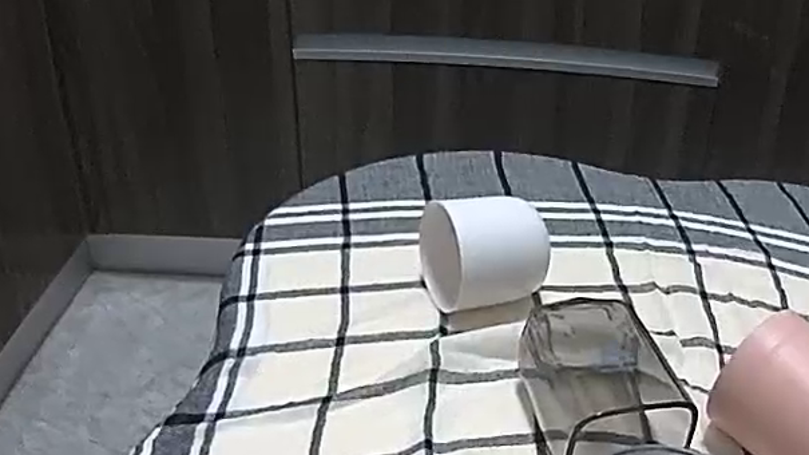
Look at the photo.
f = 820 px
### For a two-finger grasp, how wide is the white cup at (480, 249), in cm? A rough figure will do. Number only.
8

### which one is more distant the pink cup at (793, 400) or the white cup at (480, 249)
white cup

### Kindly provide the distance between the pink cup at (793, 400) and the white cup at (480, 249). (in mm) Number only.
198

